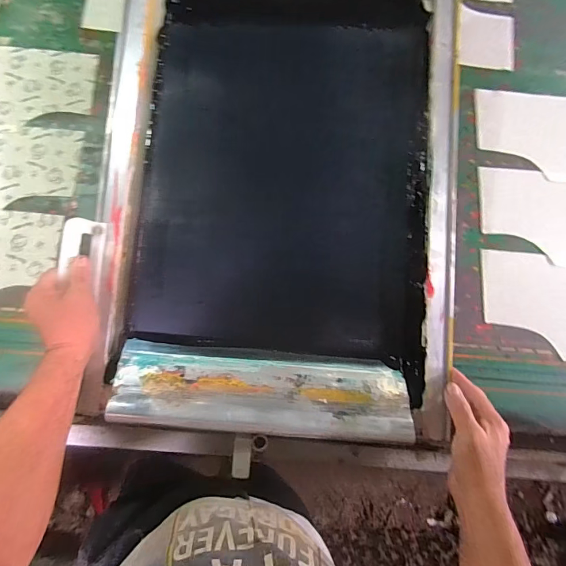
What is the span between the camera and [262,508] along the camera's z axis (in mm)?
465

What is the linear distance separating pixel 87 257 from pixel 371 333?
0.430 metres

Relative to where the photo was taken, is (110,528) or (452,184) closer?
(110,528)

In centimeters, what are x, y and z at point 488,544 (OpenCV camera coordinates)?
(21.6, 27.7, 42.9)

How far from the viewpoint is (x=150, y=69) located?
55.2 centimetres

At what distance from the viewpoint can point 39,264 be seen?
21.74 inches

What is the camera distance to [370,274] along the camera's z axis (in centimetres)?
58.0

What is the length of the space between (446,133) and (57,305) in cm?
61.5

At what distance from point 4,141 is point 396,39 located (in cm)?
68.8

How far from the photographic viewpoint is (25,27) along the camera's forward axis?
0.612 m

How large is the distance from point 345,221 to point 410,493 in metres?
1.329

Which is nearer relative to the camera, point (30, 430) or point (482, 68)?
point (30, 430)

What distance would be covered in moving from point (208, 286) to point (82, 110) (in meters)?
0.394

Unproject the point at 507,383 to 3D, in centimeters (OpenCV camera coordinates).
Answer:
(35.7, 15.8, 63.2)

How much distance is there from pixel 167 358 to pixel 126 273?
14.5 cm

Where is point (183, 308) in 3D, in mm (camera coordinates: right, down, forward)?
(-156, 35, 548)

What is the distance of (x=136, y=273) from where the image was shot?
541 millimetres

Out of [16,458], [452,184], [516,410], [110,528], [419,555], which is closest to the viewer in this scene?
[16,458]

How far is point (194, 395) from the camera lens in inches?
19.47

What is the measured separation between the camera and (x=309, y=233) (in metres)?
0.568

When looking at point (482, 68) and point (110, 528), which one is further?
point (482, 68)

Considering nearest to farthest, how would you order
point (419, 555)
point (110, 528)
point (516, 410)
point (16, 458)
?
point (16, 458) → point (110, 528) → point (516, 410) → point (419, 555)

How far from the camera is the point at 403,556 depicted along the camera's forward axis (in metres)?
1.269
